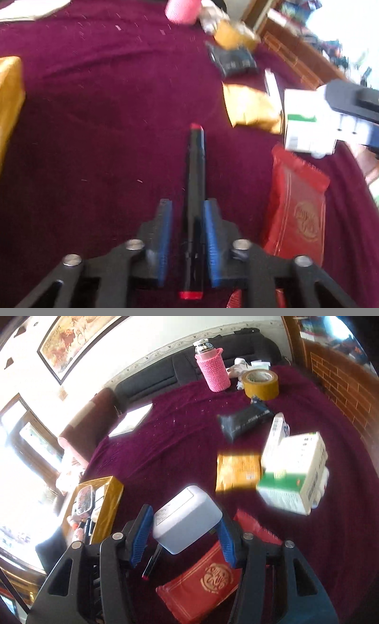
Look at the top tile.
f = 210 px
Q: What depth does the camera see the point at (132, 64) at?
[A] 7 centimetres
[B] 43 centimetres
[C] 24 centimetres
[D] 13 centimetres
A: [C] 24 centimetres
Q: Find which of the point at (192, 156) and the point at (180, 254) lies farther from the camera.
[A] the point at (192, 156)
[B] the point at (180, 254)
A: [A] the point at (192, 156)
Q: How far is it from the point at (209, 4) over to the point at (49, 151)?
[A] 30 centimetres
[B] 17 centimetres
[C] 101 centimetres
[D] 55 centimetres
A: [D] 55 centimetres
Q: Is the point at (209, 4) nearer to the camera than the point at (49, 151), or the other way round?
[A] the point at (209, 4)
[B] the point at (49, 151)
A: [B] the point at (49, 151)
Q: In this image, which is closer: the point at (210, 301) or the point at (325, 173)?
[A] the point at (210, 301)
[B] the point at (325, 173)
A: [A] the point at (210, 301)
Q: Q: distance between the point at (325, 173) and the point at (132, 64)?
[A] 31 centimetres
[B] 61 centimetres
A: [A] 31 centimetres
